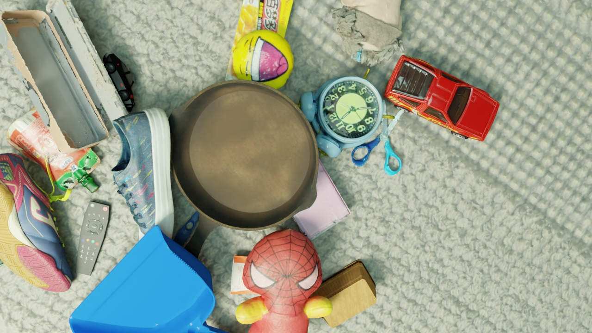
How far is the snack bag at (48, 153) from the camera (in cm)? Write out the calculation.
Edge pixels: (17, 118), (97, 189)
Real size parallel to the image plane ≈ 16.8 cm
Apparent size = √((97 − 17)² + (189 − 118)²) = 107 px
Focal length ≈ 420 px
Depth = focal length × real size / apparent size = 420 × 16.8 / 107 = 65.9 cm
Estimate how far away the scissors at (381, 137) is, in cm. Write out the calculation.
Edge pixels: (399, 110), (398, 171)
Real size parallel to the image plane ≈ 10.3 cm
Apparent size = √((399 − 398)² + (171 − 110)²) = 61 px
Depth = focal length × real size / apparent size = 420 × 10.3 / 61 = 70.9 cm
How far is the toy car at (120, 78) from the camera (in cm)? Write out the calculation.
Edge pixels: (106, 53), (133, 107)
Real size parallel to the image plane ≈ 9.4 cm
Apparent size = √((133 − 106)² + (107 − 53)²) = 60 px
Depth = focal length × real size / apparent size = 420 × 9.4 / 60 = 65.8 cm
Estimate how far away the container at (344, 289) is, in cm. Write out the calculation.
Edge pixels: (323, 318), (375, 287)
Real size parallel to the image plane ≈ 10.2 cm
Apparent size = √((375 − 323)² + (318 − 287)²) = 61 px
Depth = focal length × real size / apparent size = 420 × 10.2 / 61 = 70.2 cm
